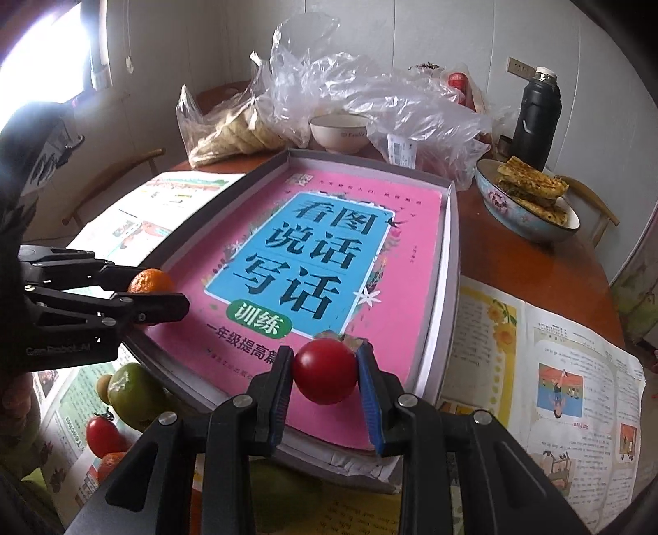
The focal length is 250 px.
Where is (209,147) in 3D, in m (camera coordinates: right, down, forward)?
(-0.218, -0.262, 0.383)

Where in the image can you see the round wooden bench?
[575,263]

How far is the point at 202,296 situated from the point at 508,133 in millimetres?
753

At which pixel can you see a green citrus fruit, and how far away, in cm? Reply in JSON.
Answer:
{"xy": [133, 391], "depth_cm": 10.4}

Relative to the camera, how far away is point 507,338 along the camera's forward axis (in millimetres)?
165

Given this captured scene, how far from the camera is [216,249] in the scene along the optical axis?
0.220 m

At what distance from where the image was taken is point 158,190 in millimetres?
352

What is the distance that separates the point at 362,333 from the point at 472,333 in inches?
3.54

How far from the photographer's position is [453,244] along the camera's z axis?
18.0 centimetres

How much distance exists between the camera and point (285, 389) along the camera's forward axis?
0.093 m

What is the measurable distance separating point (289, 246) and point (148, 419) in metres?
0.175

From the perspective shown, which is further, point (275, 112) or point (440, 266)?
point (275, 112)

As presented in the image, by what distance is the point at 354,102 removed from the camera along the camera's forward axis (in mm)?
265

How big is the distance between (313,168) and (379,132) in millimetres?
103

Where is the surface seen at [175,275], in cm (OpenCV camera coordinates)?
(-13.5, -1.1, 19.8)

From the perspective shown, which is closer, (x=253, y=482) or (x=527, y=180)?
(x=253, y=482)

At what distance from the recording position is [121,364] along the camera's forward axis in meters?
0.150

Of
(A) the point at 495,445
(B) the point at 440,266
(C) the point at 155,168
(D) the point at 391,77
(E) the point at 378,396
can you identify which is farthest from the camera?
(C) the point at 155,168

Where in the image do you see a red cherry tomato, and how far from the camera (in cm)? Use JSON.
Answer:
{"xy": [325, 370], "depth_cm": 10.7}

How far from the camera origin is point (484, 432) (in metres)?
0.056
